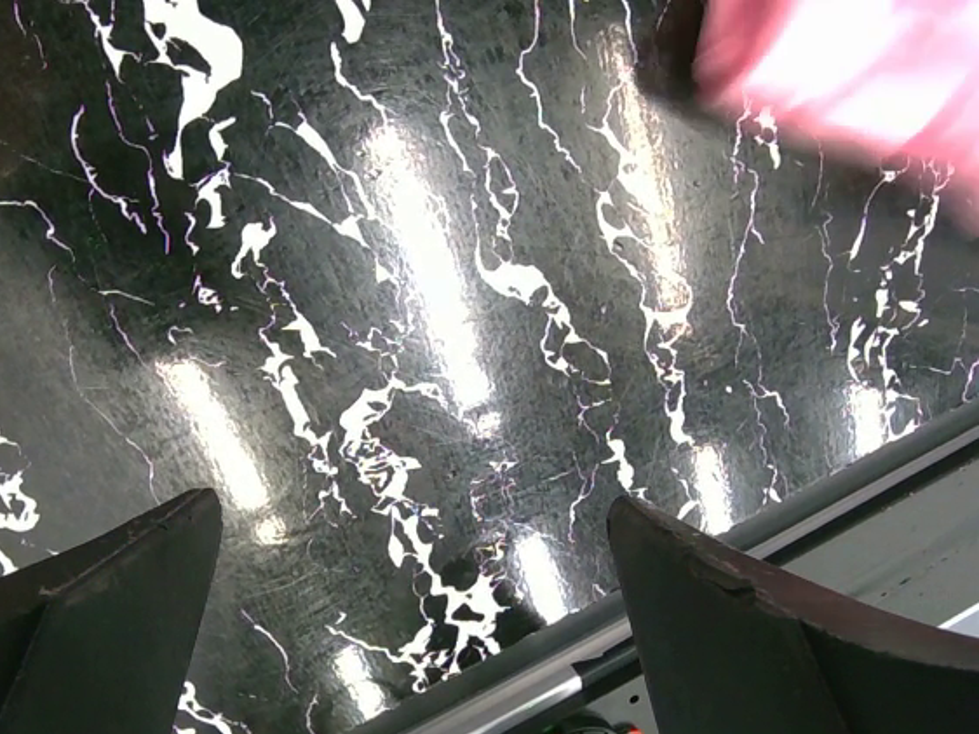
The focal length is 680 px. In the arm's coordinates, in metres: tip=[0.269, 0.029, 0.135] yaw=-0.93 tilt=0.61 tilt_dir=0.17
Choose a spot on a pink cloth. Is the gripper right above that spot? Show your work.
Pink cloth: at (877, 77)
Going straight down, the gripper lands at: (321, 371)
Gap right in the image ≈ 0.227 m
Gap up in the image ≈ 0.114 m
Image right, in the arm's axes = (cos(yaw), sin(yaw)) = (cos(-0.93), sin(-0.93)) = (0.598, -0.802)
Image up, in the arm's axes = (-sin(yaw), cos(yaw)) = (0.802, 0.598)
Move = gap right * image right + gap up * image up = 0.227 * (0.598, -0.802) + 0.114 * (0.802, 0.598) = (0.227, -0.114) m
New position = tip + move = (0.269, 0.029) + (0.227, -0.114) = (0.496, -0.085) m
Distance to move = sqrt(0.227^2 + (-0.114)^2) = 0.254 m
Lined up (within 0.02 m)? 0.254 >= 0.02, so no
